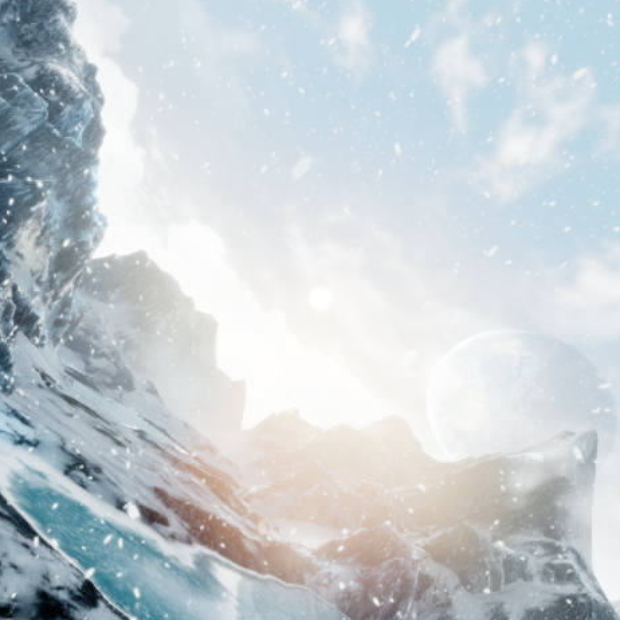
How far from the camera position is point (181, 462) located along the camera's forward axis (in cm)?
2958

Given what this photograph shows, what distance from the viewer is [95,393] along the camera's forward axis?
4350 cm

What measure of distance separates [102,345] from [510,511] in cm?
5820

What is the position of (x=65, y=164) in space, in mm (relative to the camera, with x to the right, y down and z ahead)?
(-17464, -10122, 32370)

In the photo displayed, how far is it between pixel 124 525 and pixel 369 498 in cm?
3802

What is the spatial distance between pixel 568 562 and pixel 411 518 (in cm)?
1543

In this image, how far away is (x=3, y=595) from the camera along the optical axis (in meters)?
5.86

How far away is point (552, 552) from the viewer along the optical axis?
36.7 meters

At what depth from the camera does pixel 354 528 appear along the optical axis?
39916 mm

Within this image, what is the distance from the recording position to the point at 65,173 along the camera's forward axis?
3210 centimetres

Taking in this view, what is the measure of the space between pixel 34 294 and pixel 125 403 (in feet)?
105

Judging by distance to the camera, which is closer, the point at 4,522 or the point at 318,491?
the point at 4,522

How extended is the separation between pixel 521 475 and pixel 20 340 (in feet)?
178

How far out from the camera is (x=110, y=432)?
23.2m

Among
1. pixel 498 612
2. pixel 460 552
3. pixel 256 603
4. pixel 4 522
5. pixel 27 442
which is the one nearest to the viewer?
pixel 4 522

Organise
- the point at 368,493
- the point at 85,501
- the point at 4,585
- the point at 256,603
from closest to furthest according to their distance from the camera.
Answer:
the point at 4,585
the point at 85,501
the point at 256,603
the point at 368,493

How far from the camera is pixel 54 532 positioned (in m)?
9.65

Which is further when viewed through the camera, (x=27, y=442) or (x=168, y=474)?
(x=168, y=474)

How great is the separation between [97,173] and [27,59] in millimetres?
9000

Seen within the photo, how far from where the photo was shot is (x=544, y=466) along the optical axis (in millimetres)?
53210

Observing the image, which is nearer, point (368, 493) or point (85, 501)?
point (85, 501)

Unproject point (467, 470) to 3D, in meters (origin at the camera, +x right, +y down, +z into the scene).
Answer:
(20.16, 20.70, 52.51)

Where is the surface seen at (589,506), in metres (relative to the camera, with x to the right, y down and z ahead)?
(35.48, 25.08, 51.27)
